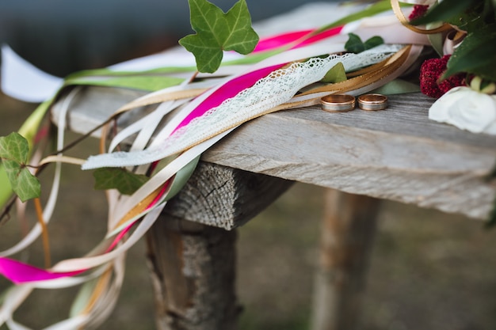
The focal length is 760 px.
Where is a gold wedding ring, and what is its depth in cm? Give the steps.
Pixel: (337, 103)
Endpoints: (320, 103), (354, 103)
Span in pixels = 354 - 320 = 34 px
True span ≈ 2.1 cm
Distance = focal length × true span / span in pixels = 760 × 2.1 / 34 = 46.9 cm
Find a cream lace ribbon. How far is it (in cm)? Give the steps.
Pixel: (244, 107)
Endpoints: (85, 168), (398, 45)
Span in pixels = √((398 - 85)² + (168 - 45)²) = 336 px
True span ≈ 21.3 cm
Distance = focal length × true span / span in pixels = 760 × 21.3 / 336 = 48.2 cm
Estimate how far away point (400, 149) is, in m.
0.42
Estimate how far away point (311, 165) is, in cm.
44.2
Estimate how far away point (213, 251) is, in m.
0.59
